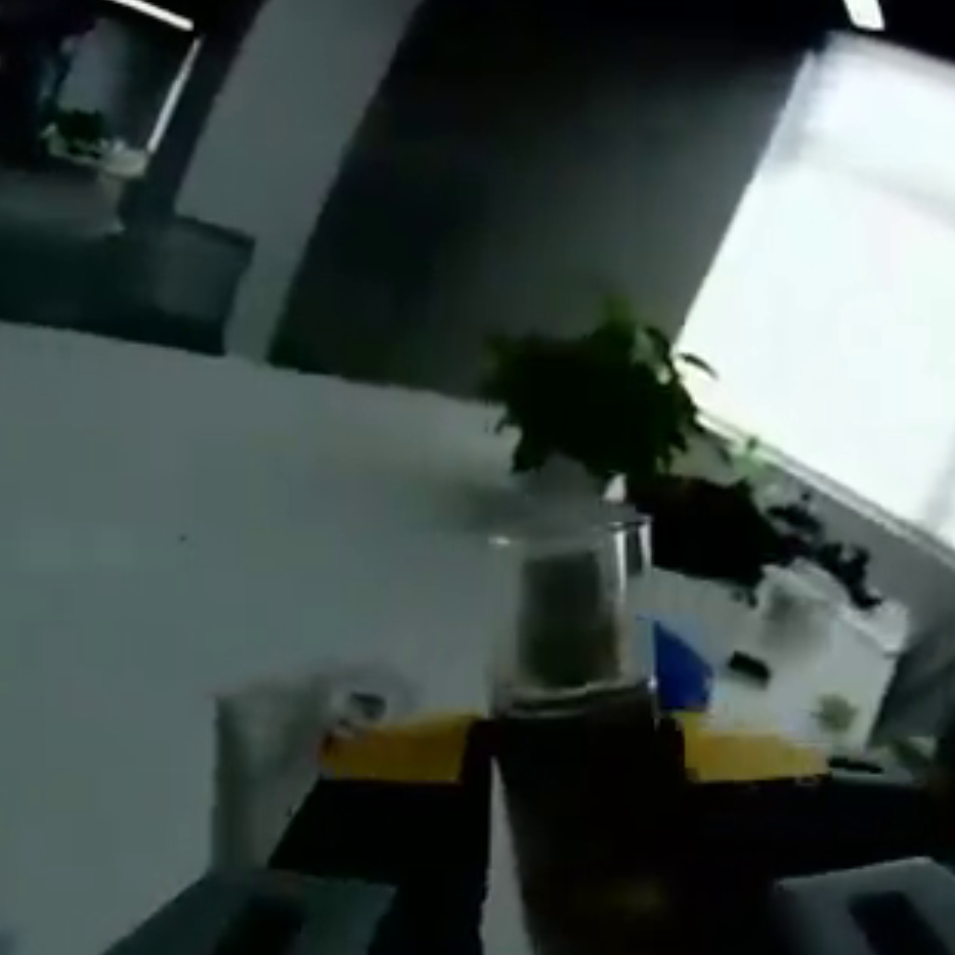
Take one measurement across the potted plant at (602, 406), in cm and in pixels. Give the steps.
Real size ≈ 23.3 cm
Edge pixels: (582, 336), (623, 478)
Size in the image = sqrt((623 - 582)^2 + (478 - 336)^2) = 148 px
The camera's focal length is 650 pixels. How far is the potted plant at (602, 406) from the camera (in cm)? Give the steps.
Depth = focal length * real size / size in the image = 650 * 23.3 / 148 = 102.3 cm
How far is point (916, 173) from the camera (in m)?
1.949
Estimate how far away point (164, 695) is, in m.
0.370
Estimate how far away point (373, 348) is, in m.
3.198
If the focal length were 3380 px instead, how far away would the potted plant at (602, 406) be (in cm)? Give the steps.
Depth = focal length * real size / size in the image = 3380 * 23.3 / 148 = 532.1 cm
